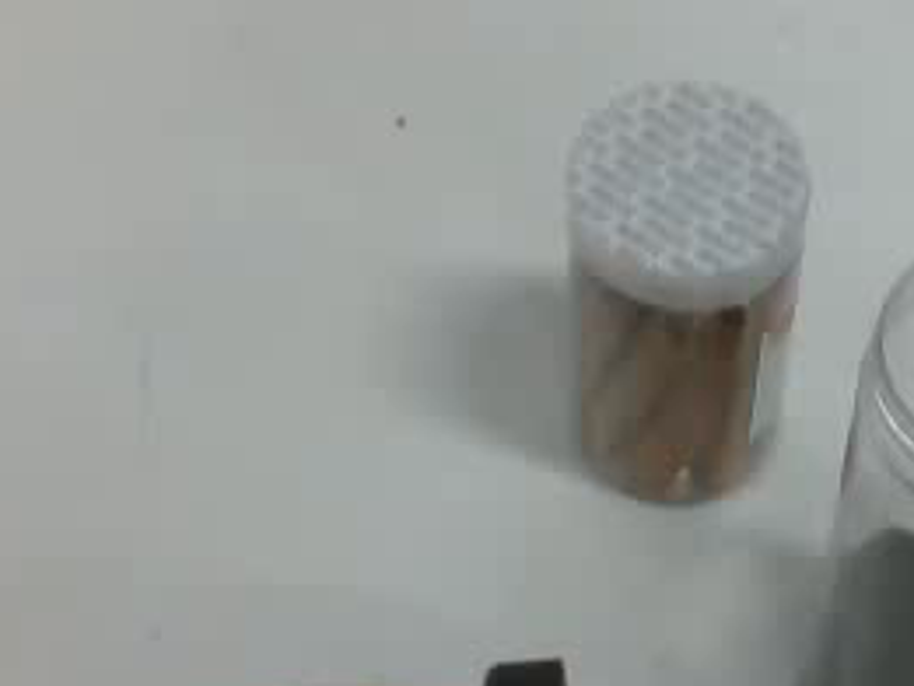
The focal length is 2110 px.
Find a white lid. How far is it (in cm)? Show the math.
Location: (688, 180)
Opposite edges: (569, 197), (807, 197)
Size in pixels = 807 - 569 = 238 px
Physical size: about 6.1 cm
Distance = focal length * physical size / size in pixels = 2110 * 6.1 / 238 = 54.1 cm
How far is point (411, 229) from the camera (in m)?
0.682
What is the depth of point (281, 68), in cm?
71.4
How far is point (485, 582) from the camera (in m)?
0.617
